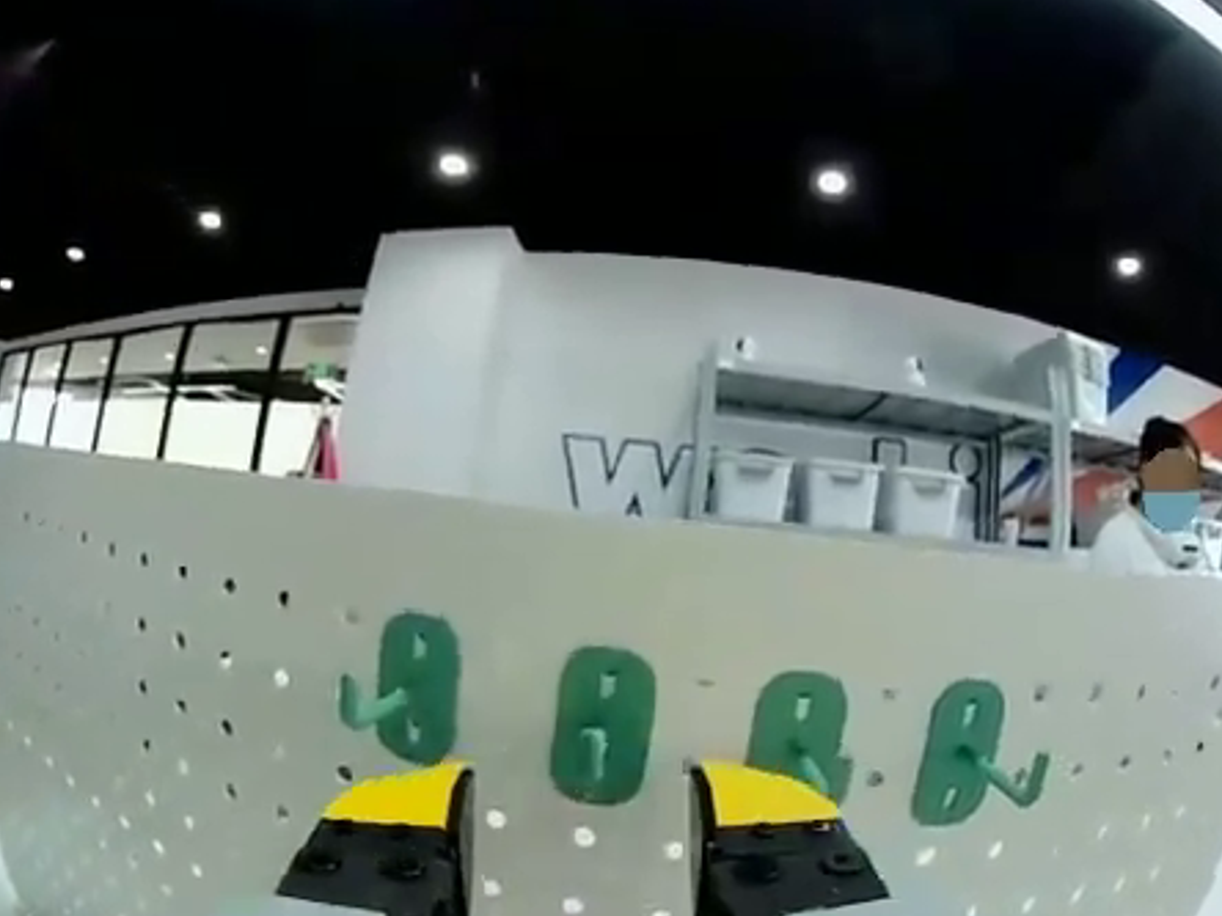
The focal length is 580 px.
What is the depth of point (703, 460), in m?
1.89
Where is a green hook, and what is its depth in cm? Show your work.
Position in the image: (604, 724)
Edges: (553, 720), (649, 730)
Size in pixels = √((649 − 553)² + (730 − 720)²) = 97 px
Actual size ≈ 2.5 cm
Distance = focal length × actual size / size in pixels = 580 × 2.5 / 97 = 14.9 cm
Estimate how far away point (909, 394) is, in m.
1.92
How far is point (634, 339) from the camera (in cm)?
265.3
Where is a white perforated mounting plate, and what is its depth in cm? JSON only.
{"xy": [133, 700], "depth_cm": 17.6}
